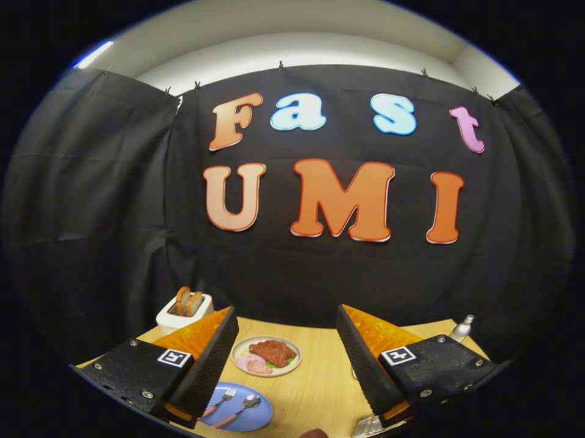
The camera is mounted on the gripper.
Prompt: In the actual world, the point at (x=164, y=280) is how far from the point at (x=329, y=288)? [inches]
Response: 32.1 in

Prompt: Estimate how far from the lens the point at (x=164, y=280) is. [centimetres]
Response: 83.1 cm

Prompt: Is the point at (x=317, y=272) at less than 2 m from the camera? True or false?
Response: true

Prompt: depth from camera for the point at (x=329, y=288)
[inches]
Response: 27.7 in

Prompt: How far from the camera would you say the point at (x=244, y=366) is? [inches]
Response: 15.0 in

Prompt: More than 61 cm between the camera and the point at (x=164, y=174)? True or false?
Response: true

